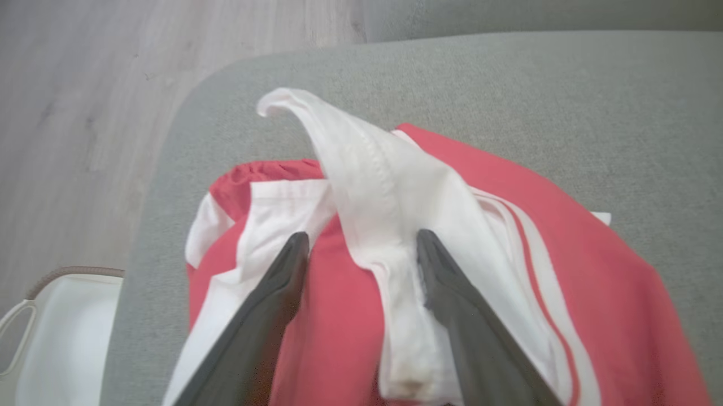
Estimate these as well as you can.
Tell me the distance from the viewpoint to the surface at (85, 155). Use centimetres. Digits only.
70.8
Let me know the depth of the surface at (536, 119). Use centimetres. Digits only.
19.3
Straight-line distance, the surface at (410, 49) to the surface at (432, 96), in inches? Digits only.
2.4
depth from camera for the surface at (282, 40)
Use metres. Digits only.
0.783
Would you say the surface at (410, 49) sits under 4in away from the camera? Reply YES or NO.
NO
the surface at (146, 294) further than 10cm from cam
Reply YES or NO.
YES
